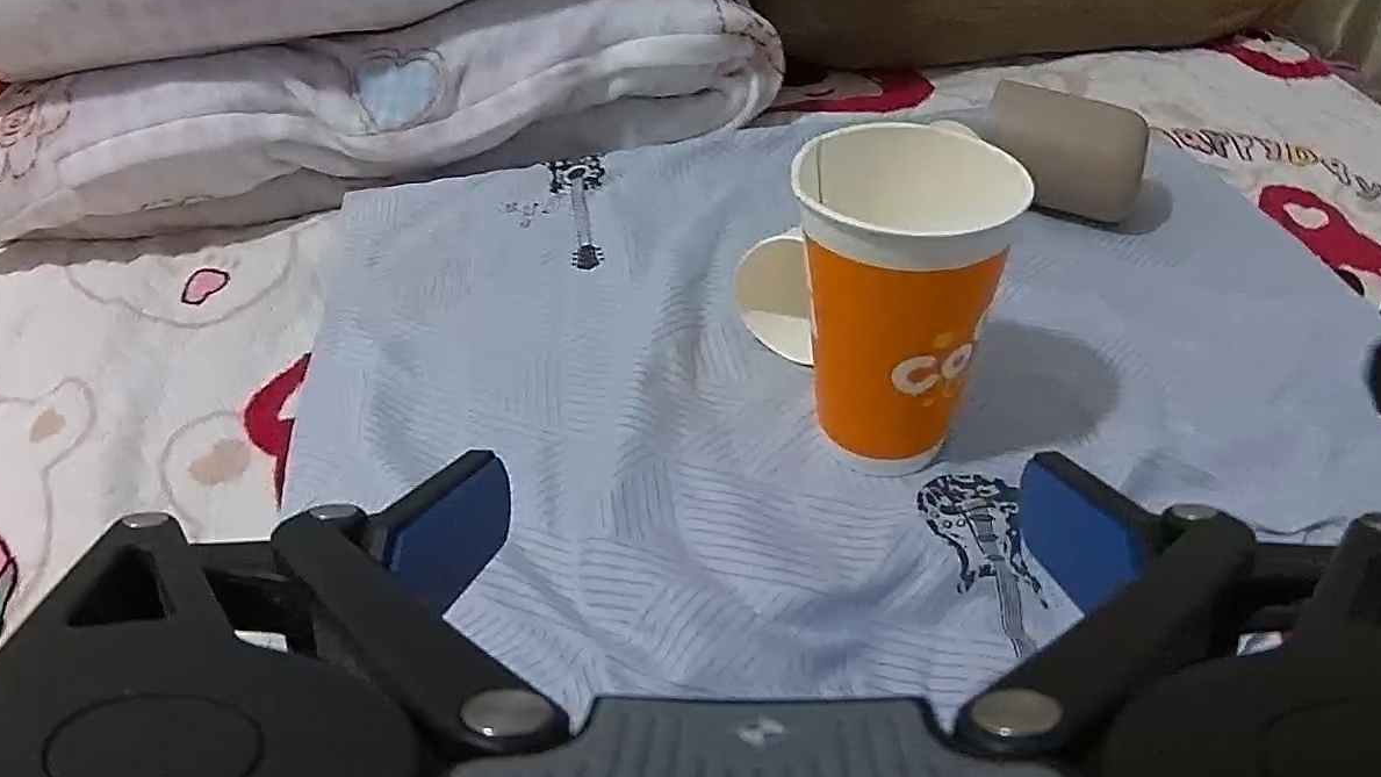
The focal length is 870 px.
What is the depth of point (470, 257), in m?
0.508
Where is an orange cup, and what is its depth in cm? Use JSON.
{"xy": [883, 404], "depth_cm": 34.1}
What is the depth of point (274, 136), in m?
0.514
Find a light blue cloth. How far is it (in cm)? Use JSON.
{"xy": [554, 321], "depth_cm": 45.8}
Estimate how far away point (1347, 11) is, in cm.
113.5
